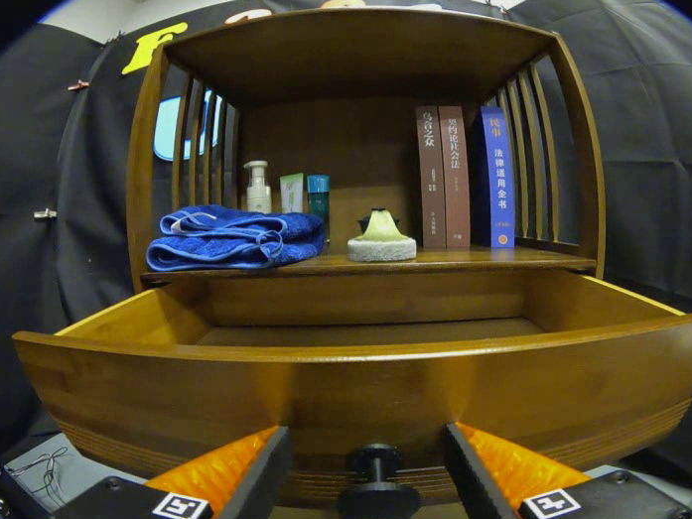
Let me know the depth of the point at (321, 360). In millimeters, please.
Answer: 134
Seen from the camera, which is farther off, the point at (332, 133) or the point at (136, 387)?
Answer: point at (332, 133)
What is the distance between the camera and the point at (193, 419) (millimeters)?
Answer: 143
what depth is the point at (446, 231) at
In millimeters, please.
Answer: 497
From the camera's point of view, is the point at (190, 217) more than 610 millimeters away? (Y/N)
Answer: N
